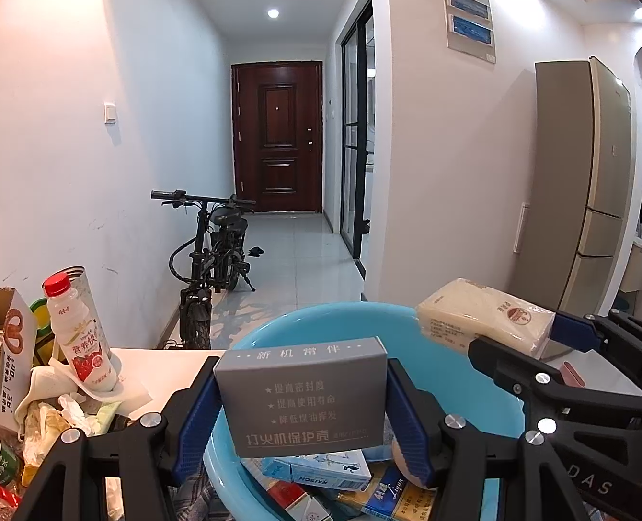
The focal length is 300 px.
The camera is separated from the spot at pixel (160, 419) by 0.065 metres.
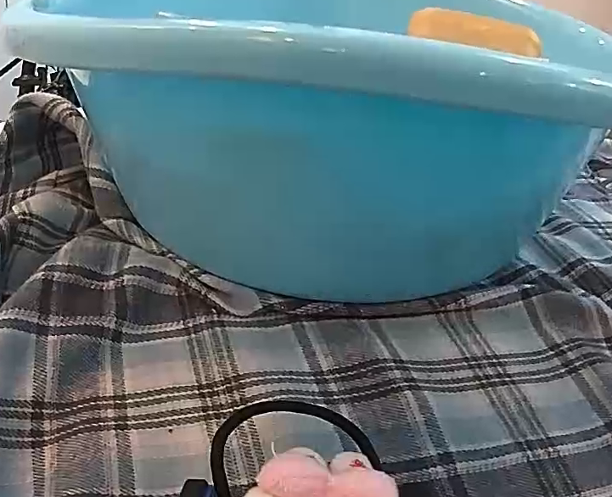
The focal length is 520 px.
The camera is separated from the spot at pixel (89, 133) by 0.240 metres.
